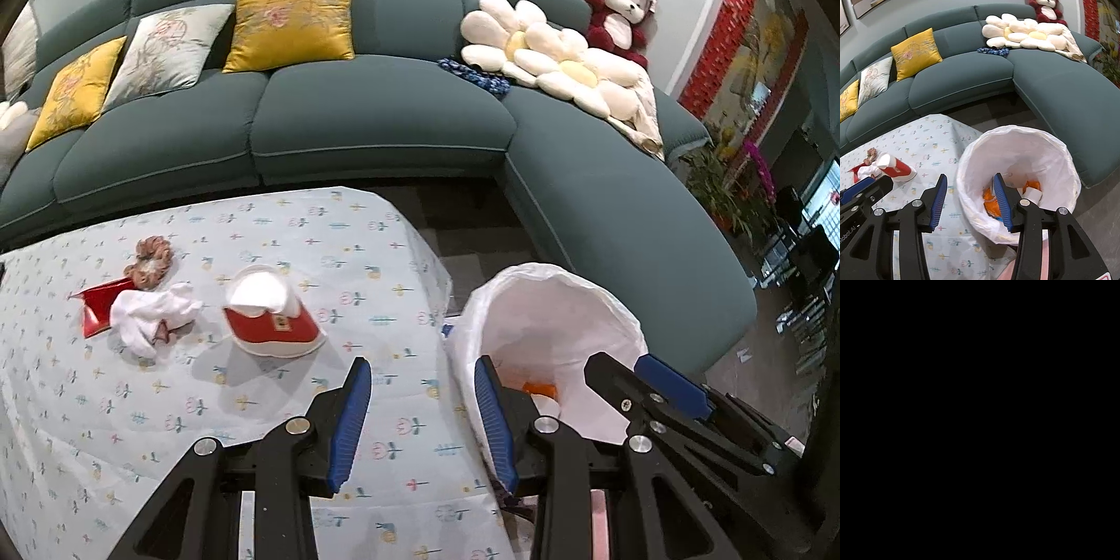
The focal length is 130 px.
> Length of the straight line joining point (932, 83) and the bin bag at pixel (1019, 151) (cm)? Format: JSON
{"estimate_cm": 65.9}
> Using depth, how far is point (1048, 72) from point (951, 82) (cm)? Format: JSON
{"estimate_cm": 55.5}
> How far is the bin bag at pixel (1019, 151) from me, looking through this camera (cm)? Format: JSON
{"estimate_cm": 35.9}
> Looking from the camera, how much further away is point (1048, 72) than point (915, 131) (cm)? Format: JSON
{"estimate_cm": 16.9}
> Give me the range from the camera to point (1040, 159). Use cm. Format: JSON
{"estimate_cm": 33.5}
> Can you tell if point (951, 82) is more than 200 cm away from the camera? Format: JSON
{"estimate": false}
